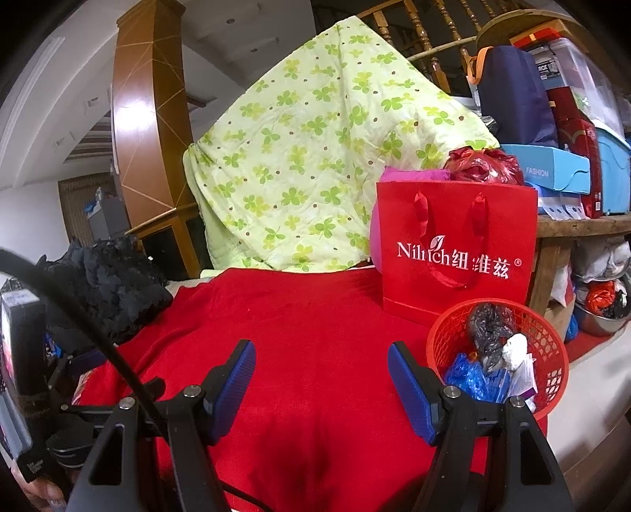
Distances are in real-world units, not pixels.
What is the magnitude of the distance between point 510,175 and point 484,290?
286mm

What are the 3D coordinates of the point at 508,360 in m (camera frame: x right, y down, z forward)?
(0.288, 0.127, 0.269)

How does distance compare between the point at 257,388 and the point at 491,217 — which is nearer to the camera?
the point at 491,217

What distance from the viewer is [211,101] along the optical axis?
3.00 metres

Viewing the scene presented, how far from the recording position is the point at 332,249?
3.536ft

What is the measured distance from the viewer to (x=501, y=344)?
28.9 cm

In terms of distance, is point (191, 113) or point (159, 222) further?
point (191, 113)

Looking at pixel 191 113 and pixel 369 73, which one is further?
pixel 191 113

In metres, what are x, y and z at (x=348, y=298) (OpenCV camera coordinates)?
(0.086, 0.064, 0.733)

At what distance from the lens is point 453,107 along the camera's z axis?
556mm

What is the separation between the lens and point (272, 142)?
3.501 feet

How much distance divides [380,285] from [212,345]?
55.4 centimetres

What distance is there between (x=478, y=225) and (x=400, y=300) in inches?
10.68

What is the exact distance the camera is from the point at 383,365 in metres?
0.45

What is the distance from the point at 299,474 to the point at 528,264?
19.86 inches

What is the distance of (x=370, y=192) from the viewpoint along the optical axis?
0.95 m

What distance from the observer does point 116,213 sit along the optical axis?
9.695 ft
